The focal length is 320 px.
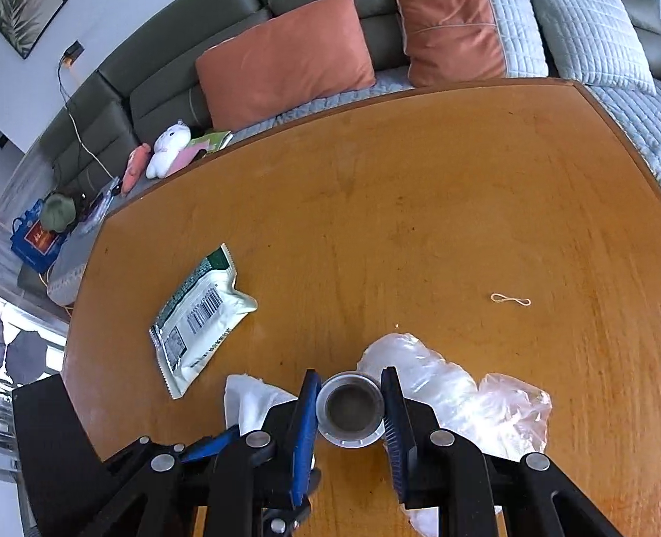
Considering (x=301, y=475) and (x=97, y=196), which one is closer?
(x=301, y=475)

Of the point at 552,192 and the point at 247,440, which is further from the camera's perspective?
the point at 552,192

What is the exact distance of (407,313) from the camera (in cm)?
19.8

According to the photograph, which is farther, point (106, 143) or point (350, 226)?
point (106, 143)

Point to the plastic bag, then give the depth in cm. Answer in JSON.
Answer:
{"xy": [460, 396], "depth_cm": 12.2}

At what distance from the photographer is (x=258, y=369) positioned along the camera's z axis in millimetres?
218

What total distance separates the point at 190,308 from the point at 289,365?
0.312 ft

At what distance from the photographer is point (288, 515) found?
4.64 inches

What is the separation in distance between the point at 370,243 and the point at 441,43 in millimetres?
764

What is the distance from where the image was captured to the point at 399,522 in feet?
0.45

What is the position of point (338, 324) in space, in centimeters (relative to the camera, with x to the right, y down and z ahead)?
(0.6, 3.8, 21.3)

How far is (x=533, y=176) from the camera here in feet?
0.69

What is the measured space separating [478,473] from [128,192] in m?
1.42

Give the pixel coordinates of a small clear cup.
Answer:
(350, 412)

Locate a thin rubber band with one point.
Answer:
(503, 298)

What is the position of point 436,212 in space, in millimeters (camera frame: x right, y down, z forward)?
(79, -43, 226)

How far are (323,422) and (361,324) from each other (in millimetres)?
105

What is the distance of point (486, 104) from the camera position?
26.7cm

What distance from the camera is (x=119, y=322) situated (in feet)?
1.03

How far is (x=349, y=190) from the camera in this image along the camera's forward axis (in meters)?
0.27
